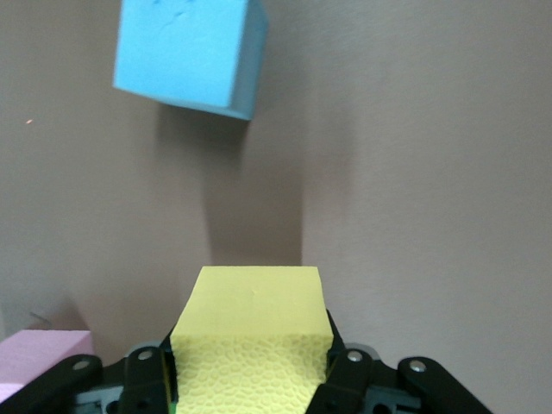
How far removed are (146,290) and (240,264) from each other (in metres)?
0.075

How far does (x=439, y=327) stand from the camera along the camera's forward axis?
0.754ft

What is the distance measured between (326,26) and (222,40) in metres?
0.082

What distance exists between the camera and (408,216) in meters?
0.219

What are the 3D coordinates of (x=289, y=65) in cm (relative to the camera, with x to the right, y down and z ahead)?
(0.7, -9.2, 21.1)

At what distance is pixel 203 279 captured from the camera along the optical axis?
153mm

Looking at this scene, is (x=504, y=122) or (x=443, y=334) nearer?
(x=504, y=122)

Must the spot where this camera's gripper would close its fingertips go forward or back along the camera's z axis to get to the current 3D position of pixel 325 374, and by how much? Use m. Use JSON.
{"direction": "back", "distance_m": 0.043}

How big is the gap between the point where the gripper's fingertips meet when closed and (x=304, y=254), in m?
0.079

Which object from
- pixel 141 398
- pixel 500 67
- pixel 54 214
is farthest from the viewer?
pixel 54 214

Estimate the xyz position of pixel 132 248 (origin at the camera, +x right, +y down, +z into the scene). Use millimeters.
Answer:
(-107, 28, 244)

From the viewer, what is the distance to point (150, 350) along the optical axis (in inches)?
4.62

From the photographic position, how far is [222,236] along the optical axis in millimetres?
235

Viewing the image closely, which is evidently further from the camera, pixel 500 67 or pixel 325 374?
pixel 500 67

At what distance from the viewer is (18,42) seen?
226 millimetres

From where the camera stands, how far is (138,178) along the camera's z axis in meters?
0.234

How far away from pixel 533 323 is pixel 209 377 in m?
0.223

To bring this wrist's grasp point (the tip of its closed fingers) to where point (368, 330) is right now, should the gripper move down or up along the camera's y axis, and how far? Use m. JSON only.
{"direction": "down", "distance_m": 0.023}

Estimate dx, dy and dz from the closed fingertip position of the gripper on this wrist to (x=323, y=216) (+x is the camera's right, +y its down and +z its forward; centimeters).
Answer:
(4.1, -5.8, 6.1)

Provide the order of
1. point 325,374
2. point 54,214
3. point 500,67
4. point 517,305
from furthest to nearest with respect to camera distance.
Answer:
point 54,214 > point 517,305 > point 500,67 > point 325,374

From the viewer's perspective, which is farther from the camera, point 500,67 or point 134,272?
point 134,272

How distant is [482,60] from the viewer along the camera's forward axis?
7.84 inches

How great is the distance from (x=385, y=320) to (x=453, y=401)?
0.483 ft

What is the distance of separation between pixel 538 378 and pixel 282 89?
262 millimetres

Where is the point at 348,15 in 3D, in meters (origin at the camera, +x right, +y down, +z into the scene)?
(0.042, -0.119, 0.202)

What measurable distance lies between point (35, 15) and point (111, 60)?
58 mm

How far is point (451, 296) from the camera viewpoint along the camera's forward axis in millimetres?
225
